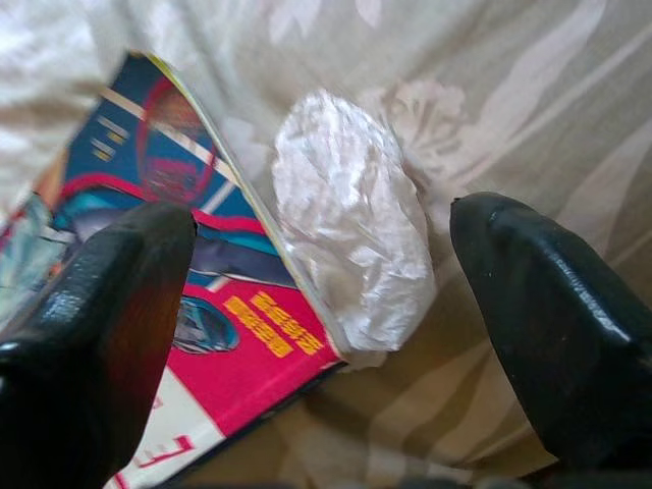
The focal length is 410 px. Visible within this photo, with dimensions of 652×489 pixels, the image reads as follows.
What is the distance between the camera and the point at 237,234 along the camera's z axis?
0.459ft

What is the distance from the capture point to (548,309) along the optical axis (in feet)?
0.217

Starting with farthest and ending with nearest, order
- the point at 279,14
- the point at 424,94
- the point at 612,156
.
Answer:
1. the point at 279,14
2. the point at 424,94
3. the point at 612,156

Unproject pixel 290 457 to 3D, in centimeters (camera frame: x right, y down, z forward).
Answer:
(-1.1, 6.8, 12.9)

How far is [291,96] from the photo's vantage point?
148mm

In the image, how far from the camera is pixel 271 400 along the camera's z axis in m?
0.127

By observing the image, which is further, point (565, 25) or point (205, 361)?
point (205, 361)

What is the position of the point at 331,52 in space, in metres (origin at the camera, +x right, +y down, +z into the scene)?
(0.002, -0.066, 0.141)

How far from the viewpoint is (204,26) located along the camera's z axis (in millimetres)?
173

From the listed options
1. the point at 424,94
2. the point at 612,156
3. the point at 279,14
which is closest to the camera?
the point at 612,156

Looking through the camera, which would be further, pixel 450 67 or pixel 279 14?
pixel 279 14

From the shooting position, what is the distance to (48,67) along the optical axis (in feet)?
0.708

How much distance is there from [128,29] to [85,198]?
0.085m

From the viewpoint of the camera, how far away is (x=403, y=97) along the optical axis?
12.9cm

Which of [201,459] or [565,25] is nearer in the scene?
[565,25]

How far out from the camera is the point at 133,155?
169mm

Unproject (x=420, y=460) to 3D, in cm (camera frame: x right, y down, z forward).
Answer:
(3.0, 6.8, 12.8)

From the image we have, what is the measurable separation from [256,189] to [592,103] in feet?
0.339

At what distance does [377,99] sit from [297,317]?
7.5 cm

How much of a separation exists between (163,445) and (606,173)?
0.513 ft

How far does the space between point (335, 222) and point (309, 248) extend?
0.037 feet

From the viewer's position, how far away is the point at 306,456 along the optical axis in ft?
0.422
